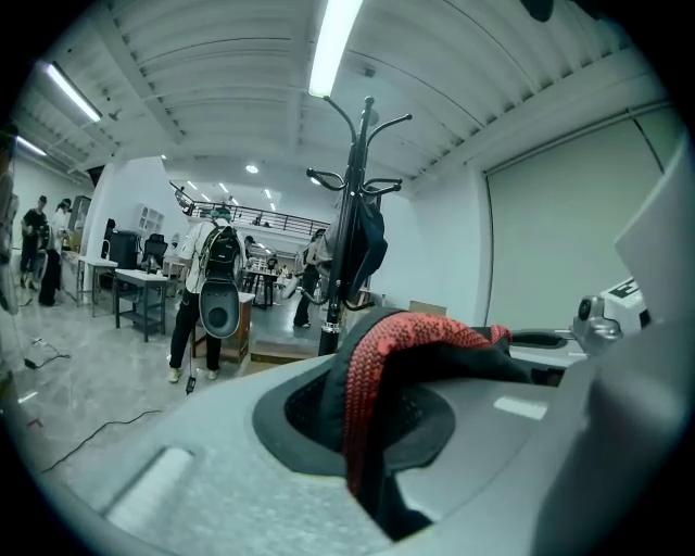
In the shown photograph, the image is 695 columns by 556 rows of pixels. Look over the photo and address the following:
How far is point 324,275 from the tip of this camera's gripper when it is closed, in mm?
385

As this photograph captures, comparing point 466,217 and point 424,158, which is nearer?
point 466,217

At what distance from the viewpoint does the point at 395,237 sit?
111.11 inches

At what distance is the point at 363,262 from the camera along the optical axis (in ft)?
1.225

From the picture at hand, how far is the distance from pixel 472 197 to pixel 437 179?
698 mm

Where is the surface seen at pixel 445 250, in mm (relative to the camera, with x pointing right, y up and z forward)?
(1167, 281, 1738)

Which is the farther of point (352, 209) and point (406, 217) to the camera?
point (406, 217)

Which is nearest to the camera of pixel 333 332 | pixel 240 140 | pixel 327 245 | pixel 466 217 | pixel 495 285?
pixel 333 332

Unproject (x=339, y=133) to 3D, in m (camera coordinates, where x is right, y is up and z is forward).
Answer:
(-0.084, 1.745, 1.650)

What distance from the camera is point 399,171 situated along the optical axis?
7.251 ft

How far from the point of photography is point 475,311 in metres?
1.285

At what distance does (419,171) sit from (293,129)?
1830mm

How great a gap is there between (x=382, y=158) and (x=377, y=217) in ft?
7.218

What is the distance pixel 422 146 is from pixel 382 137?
51.4 centimetres

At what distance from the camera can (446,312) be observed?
63.07 inches

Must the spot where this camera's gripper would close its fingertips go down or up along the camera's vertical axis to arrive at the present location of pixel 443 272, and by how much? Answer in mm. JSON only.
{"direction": "up", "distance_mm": 79}

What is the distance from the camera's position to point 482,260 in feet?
4.306

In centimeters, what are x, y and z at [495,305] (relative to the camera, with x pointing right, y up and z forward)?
(142.7, -30.2, 122.9)

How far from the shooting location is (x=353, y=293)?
0.396m

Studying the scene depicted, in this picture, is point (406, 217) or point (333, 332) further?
point (406, 217)

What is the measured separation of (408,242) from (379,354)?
260.2 centimetres

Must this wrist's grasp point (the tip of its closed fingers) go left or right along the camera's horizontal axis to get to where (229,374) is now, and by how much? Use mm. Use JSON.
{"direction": "left", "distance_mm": 1172}

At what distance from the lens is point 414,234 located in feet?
7.661

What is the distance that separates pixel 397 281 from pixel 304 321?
170.8 cm

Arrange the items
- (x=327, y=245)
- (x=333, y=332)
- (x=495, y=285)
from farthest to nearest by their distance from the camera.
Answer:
(x=495, y=285) > (x=327, y=245) > (x=333, y=332)

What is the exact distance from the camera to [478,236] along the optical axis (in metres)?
1.339

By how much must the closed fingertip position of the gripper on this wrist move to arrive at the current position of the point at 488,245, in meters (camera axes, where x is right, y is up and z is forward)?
(1.417, 0.337, 1.221)
